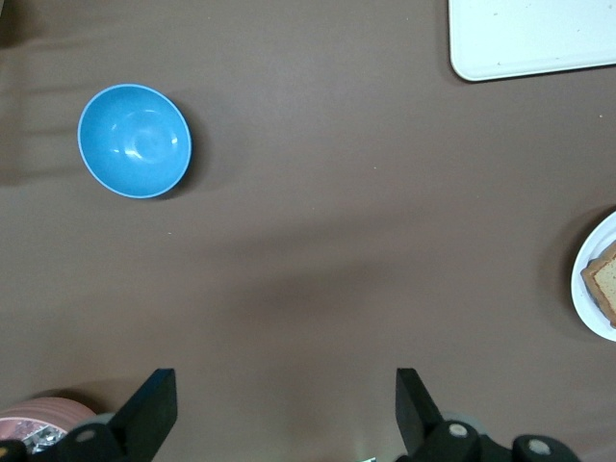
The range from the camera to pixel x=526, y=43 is 49 centimetres.
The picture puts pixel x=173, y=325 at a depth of 57 centimetres.
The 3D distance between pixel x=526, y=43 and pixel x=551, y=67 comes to 5 centimetres.
